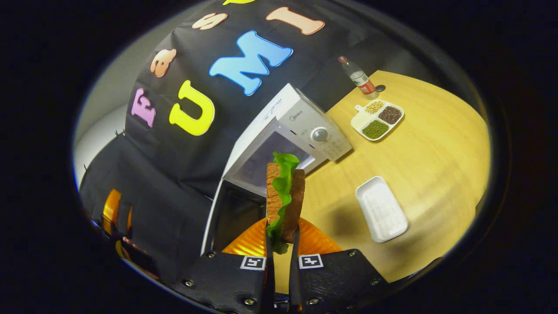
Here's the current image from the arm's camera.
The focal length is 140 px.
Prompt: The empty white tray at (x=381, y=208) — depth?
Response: around 8.8 inches

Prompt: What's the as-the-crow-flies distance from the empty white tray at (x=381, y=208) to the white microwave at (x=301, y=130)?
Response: around 11.0 inches

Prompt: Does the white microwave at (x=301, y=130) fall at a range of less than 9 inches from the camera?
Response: no

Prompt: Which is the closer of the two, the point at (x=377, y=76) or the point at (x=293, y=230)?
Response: the point at (x=293, y=230)

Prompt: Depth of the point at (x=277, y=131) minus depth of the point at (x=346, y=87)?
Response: around -6.7 inches

